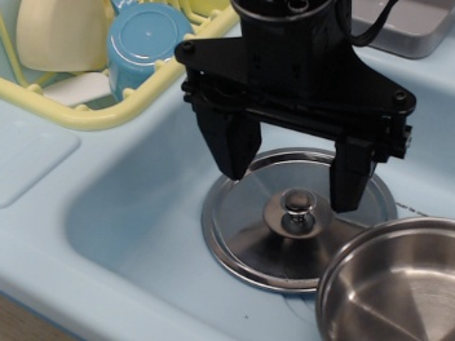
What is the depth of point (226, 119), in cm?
33.3
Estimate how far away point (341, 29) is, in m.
0.313
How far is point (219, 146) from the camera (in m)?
0.346
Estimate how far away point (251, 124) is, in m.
0.362
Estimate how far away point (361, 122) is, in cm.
30.8
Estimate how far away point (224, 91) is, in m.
0.332
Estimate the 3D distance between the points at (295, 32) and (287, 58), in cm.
1.4
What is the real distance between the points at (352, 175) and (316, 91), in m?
0.040
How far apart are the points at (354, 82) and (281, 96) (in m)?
0.029
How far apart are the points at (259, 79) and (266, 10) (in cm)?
4.3
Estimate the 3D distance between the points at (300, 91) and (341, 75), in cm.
2.0
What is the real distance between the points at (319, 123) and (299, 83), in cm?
2.8
